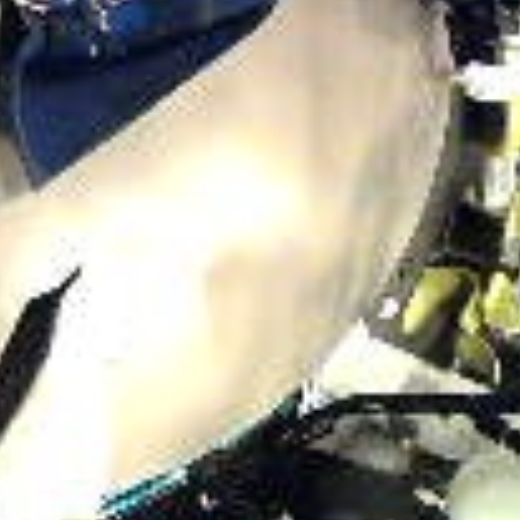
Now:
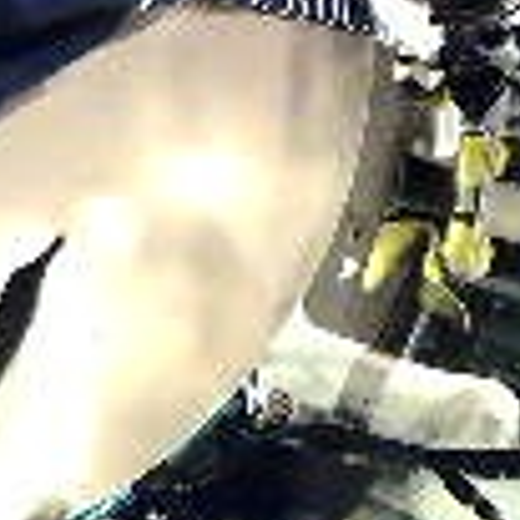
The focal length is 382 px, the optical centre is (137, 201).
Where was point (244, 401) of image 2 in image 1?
[299, 401]
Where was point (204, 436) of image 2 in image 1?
[257, 429]
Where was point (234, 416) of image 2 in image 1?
[286, 416]
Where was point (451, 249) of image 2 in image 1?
[492, 303]
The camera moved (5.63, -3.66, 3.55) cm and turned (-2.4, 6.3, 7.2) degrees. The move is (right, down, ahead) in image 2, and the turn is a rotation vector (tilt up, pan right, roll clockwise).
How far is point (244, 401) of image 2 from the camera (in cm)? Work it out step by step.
Same point in image 1: (299, 401)
Lens distortion: too large to triangulate
Depth ≈ 46.1 cm
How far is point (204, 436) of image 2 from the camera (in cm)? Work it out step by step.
Same point in image 1: (257, 429)
Lens distortion: too large to triangulate
Depth ≈ 43.0 cm
